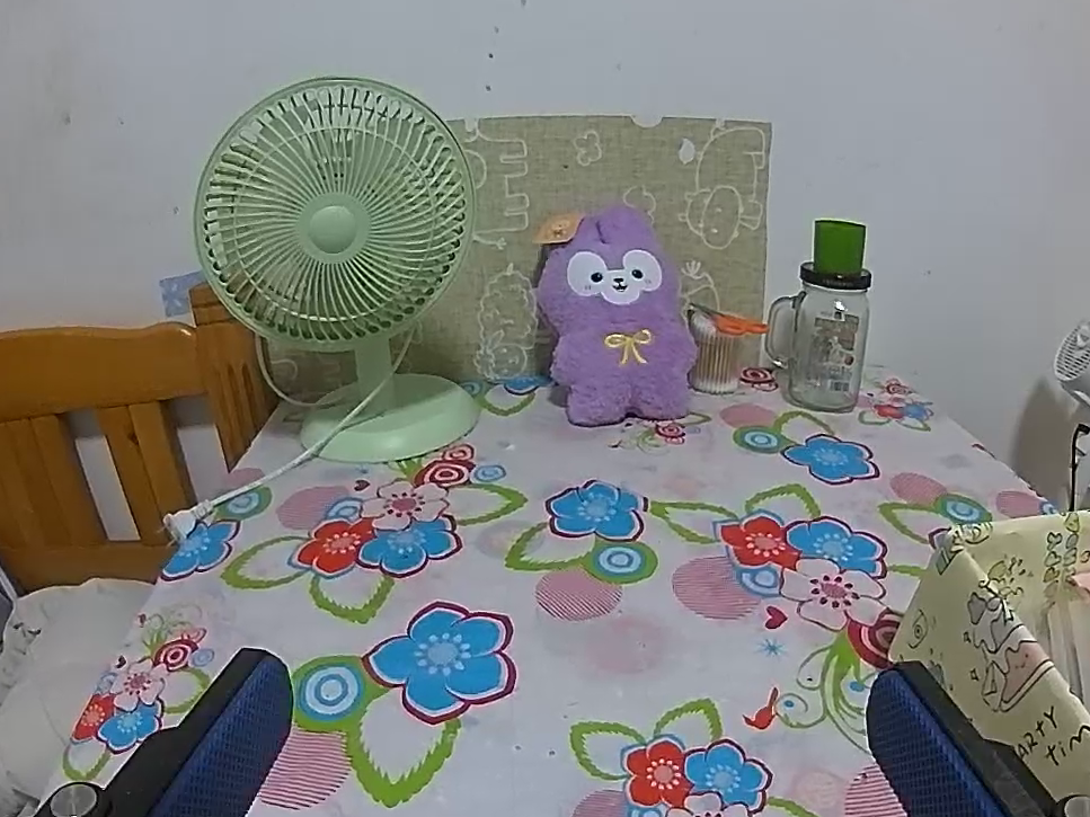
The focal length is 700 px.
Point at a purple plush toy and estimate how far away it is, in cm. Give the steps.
Pixel: (620, 330)
Edge pixels: (554, 328), (680, 305)
Size in the image = sqrt((680 - 554)^2 + (328 - 305)^2) = 128 px
Physical size: about 12.3 cm
Distance = focal length * physical size / size in the image = 700 * 12.3 / 128 = 67.3 cm
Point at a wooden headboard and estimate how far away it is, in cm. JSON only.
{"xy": [6, 426], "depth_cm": 66.8}
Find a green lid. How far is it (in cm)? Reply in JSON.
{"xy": [839, 247], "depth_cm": 60.9}
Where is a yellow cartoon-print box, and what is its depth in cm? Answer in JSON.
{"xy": [1077, 730], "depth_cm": 18.7}
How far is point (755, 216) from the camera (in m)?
0.722
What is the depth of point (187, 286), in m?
0.674
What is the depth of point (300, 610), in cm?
41.0
